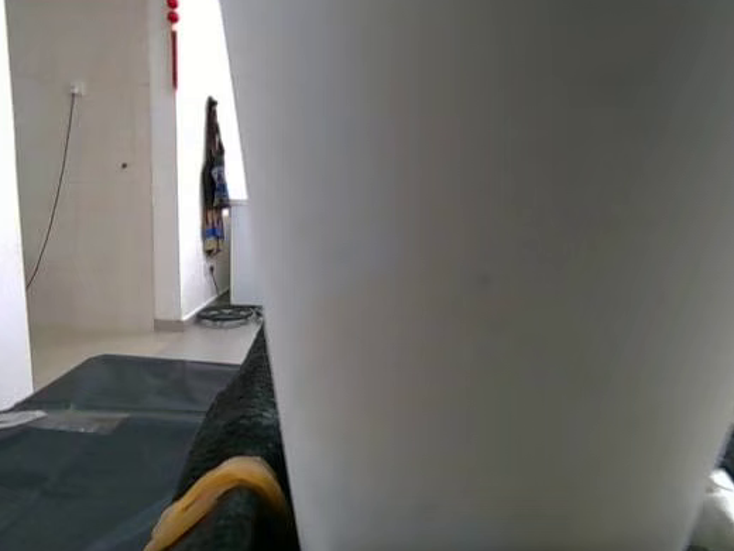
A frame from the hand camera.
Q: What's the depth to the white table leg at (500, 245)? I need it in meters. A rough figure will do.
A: 0.05 m.
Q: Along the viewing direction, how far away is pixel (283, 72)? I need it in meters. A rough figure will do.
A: 0.05 m.
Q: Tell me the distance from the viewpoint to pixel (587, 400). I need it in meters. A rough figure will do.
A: 0.05 m.
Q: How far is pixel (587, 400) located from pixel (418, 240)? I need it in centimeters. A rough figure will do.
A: 2 cm.
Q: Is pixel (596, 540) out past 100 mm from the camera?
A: No.
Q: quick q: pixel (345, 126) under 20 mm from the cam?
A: No.
